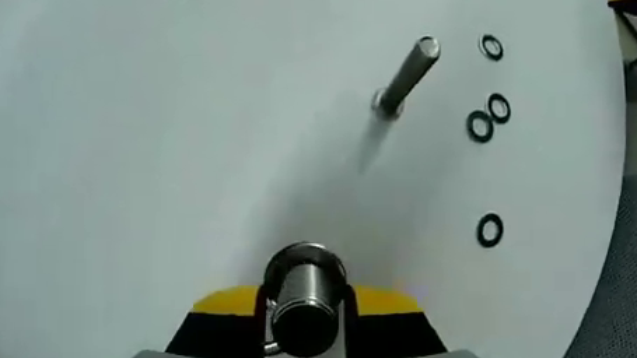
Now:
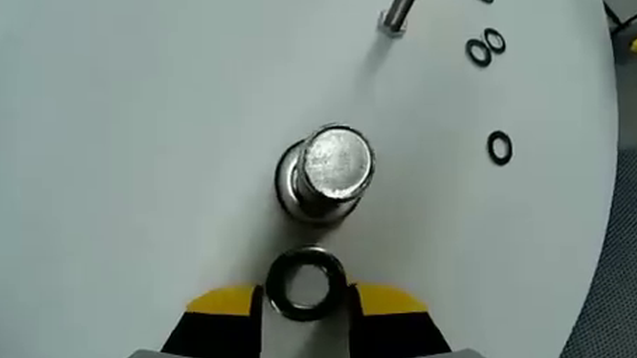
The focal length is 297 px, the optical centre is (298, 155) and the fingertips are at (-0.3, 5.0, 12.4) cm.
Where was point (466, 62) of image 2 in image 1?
[466, 139]
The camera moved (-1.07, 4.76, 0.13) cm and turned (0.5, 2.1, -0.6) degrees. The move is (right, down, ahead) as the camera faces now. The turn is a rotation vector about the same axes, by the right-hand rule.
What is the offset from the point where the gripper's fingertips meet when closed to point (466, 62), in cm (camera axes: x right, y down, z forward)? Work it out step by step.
Same point in image 1: (466, 139)
Lens distortion: too large to triangulate
Depth ≈ 14.8 cm
Right of the camera ≈ 9.9 cm
Down from the camera ≈ -5.5 cm
From the fingertips = (right, down, depth) - fingertips = (9.9, -5.5, 14.8) - (-0.3, 5.0, 12.4) = (10.2, -10.5, 2.4) cm
Between the fingers? no
